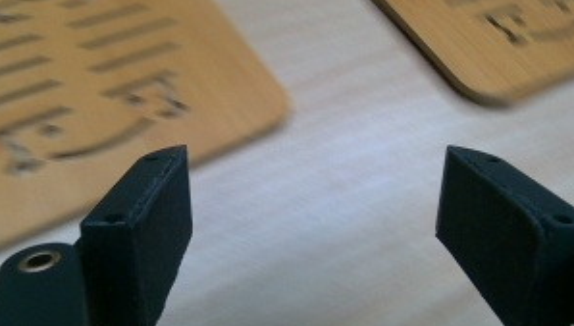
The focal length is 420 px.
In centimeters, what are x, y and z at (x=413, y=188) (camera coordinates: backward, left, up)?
(-15.6, -4.6, -0.9)

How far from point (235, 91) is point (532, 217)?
0.412 feet

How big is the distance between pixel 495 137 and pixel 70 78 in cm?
17.6

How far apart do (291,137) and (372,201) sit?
0.127 ft

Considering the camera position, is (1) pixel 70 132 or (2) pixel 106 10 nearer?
(1) pixel 70 132

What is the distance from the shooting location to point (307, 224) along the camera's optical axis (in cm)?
14.3

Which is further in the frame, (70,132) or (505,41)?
(505,41)

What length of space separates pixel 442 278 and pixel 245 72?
11.0cm

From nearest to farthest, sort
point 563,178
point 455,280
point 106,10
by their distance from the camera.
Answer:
point 455,280 < point 563,178 < point 106,10

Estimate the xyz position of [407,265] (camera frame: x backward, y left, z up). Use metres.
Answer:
(-0.139, -0.039, -0.033)

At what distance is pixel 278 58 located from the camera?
18.5 cm

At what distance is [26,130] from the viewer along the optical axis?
15.1 centimetres

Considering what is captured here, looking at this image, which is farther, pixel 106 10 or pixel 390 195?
pixel 106 10

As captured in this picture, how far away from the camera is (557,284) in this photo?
0.223 feet

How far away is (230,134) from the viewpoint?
0.160m

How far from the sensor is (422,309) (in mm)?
132

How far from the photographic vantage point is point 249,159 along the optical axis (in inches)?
6.09

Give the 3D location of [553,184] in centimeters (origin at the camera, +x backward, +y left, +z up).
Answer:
(-16.3, -10.2, -0.8)

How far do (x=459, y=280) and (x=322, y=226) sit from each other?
47 mm

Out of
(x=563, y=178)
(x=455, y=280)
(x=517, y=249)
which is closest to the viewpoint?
(x=517, y=249)

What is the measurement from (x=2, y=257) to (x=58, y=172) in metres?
0.032

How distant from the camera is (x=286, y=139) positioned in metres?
0.161

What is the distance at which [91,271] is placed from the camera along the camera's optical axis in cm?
6.6
